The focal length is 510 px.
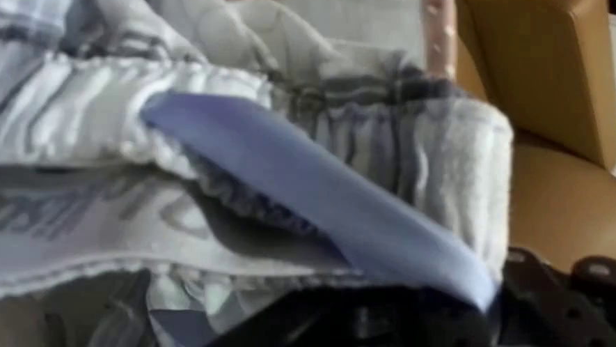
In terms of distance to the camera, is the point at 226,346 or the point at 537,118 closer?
the point at 226,346

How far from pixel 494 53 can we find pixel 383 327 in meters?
1.14

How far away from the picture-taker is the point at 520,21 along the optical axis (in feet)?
3.23

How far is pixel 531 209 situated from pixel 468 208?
4.119 ft

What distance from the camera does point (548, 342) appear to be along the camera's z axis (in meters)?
0.09

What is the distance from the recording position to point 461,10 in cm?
107.3

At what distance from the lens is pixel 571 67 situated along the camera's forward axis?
1.00 metres

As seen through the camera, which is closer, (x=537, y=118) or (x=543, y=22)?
(x=543, y=22)

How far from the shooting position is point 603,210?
1210mm

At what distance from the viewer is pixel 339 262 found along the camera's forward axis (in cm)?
10.9

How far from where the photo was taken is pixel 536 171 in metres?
1.29

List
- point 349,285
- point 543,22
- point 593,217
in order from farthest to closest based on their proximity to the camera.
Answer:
1. point 593,217
2. point 543,22
3. point 349,285

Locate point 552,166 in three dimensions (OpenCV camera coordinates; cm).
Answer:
(63.9, -1.9, 128.4)

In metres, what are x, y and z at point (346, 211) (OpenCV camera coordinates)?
(0.008, 0.008, 0.107)

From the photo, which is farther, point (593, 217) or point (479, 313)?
point (593, 217)

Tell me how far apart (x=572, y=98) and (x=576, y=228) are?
331 mm

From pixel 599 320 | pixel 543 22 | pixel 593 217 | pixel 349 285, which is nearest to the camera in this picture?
pixel 599 320

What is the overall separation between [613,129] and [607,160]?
87mm

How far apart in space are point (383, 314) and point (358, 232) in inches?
1.05

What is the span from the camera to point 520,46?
1050mm

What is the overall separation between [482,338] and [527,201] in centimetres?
128.7

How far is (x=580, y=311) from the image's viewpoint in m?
0.09

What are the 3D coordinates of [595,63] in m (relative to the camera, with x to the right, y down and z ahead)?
(0.589, -0.227, 1.003)
